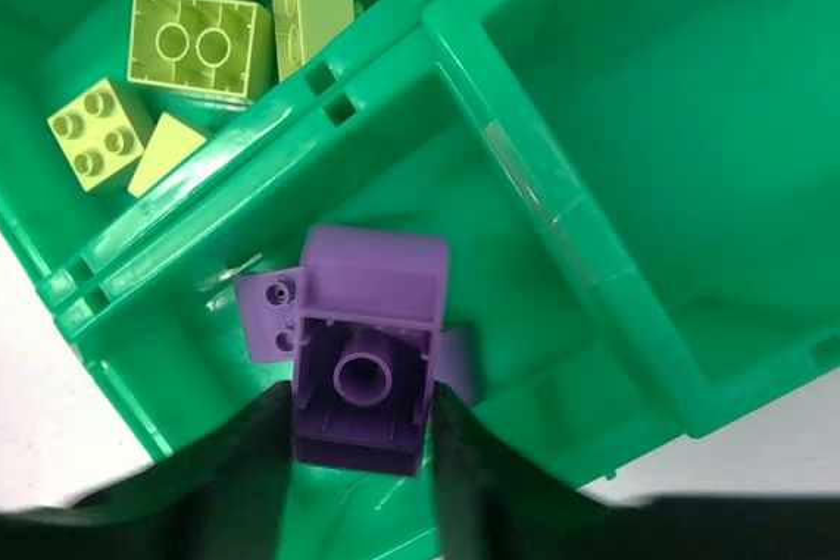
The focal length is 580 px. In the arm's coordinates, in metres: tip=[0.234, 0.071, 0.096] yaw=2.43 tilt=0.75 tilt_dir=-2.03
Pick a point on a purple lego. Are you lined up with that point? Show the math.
Purple lego: pixel (369, 291)
Spot straight below the gripper: (360, 396)
Offset right in the picture ~ 0.007 m
Offset up in the picture ~ 0.029 m
Picture right, in the arm's axes = (cos(yaw), sin(yaw)) = (cos(2.43), sin(2.43)) = (-0.757, 0.653)
Picture up, in the arm's axes = (-sin(yaw), cos(yaw)) = (-0.653, -0.757)
Move = offset right * picture right + offset up * picture up = 0.007 * (-0.757, 0.653) + 0.029 * (-0.653, -0.757) = (-0.024, -0.017) m
Goal = tip + move = (0.234, 0.071) + (-0.024, -0.017) = (0.210, 0.054) m
Length of the move = sqrt((-0.024)**2 + (-0.017)**2) = 0.029 m
Lined up (within 0.02 m)? 0.029 >= 0.02, so no
